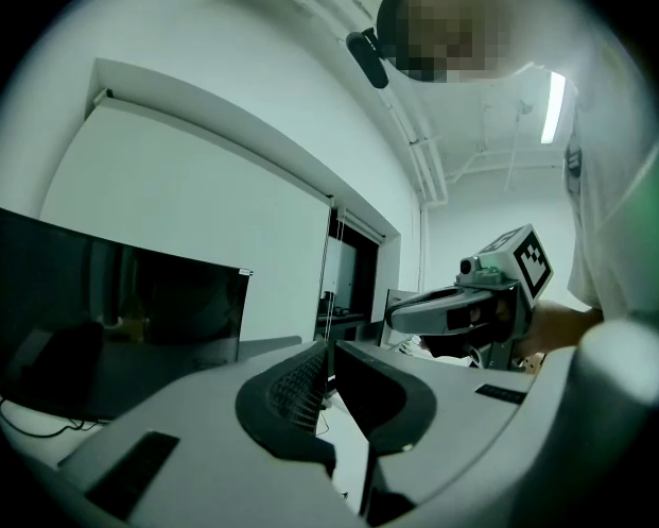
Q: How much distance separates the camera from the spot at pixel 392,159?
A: 1656mm.
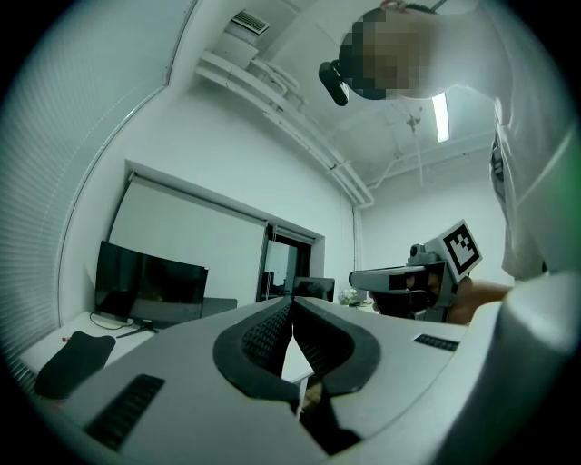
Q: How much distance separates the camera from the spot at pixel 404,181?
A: 2316mm.
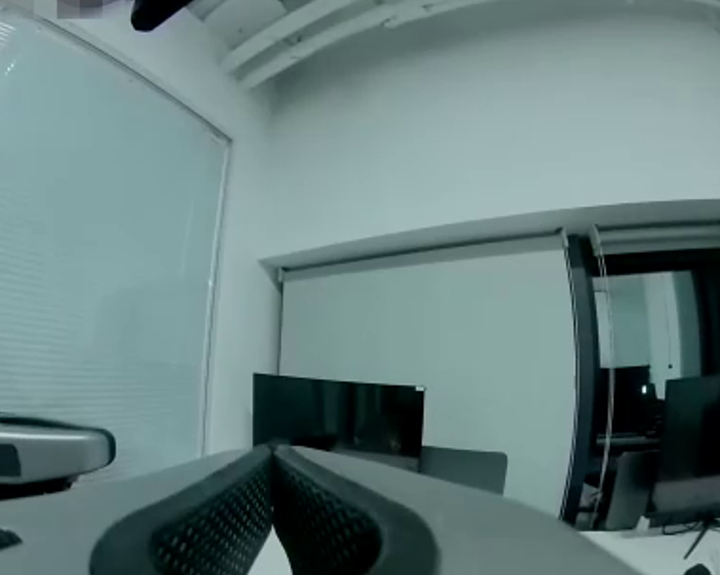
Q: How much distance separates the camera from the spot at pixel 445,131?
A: 1245mm.
